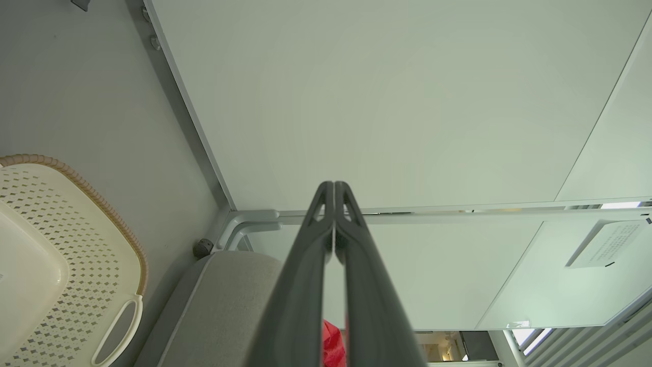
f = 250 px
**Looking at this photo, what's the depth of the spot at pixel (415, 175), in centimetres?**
80.0 centimetres

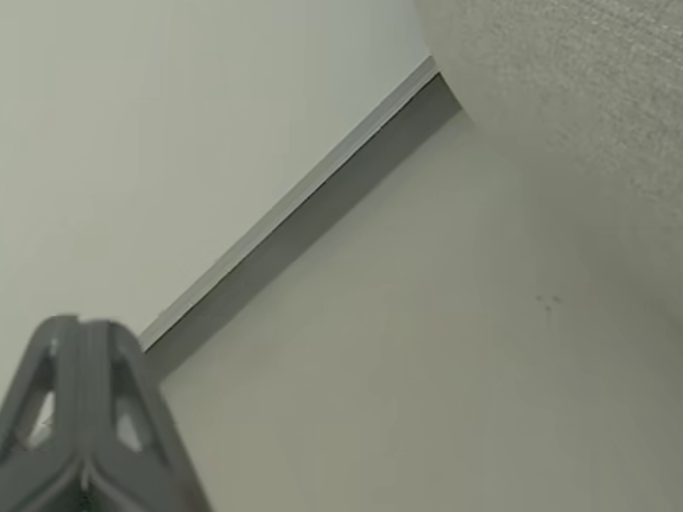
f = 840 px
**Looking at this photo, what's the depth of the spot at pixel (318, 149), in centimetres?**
85.4 centimetres

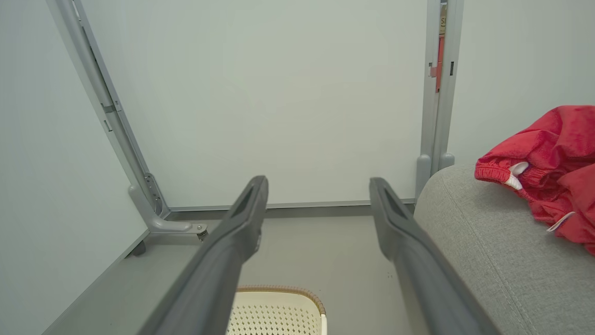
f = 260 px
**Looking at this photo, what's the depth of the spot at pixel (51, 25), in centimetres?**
62.1 centimetres

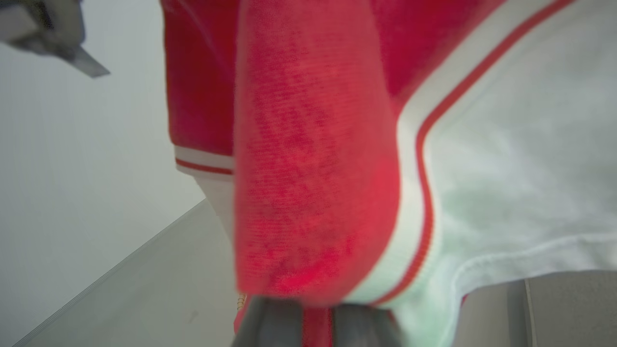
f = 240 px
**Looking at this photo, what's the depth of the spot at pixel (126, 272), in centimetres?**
65.2 centimetres

